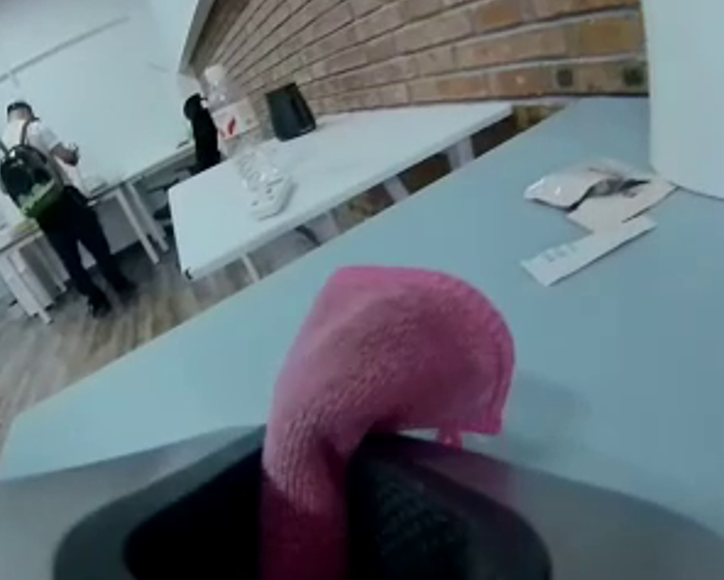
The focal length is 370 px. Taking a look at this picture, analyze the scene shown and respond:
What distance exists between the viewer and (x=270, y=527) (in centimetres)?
8.8

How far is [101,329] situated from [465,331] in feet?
8.588

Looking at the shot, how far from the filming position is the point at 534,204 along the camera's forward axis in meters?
0.278

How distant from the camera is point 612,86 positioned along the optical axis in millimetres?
427

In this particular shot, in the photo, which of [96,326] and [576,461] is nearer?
[576,461]

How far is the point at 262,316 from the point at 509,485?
226mm

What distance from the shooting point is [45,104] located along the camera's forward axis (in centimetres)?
239.6

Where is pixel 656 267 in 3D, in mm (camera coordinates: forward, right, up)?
(182, 165, 8)

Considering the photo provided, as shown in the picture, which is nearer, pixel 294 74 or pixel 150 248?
pixel 294 74

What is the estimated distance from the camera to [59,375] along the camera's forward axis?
1.721 metres

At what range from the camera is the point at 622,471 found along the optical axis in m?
0.115

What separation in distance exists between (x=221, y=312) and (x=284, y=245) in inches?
8.14

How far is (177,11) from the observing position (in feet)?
5.550

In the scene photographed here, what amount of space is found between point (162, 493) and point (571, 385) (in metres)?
0.155

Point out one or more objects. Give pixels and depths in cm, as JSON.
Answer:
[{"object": "pink cloth", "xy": [385, 341], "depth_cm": 9.4}]

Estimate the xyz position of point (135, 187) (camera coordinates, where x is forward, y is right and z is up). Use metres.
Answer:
(2.763, -1.963, 0.872)

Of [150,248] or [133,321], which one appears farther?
[150,248]

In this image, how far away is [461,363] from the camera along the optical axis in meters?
0.100
